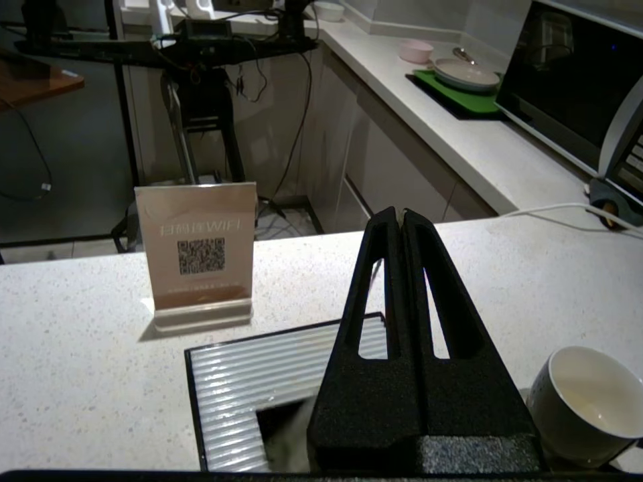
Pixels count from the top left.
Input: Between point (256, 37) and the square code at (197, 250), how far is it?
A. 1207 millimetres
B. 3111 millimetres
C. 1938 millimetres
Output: A.
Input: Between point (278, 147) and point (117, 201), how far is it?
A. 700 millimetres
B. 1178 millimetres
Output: A.
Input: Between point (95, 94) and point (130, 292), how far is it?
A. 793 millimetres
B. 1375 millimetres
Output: B.
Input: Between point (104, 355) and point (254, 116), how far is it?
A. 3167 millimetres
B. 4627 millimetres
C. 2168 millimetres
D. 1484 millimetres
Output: D.
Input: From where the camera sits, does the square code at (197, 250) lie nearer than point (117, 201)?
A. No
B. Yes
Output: B.
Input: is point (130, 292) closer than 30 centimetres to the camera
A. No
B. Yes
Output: A.
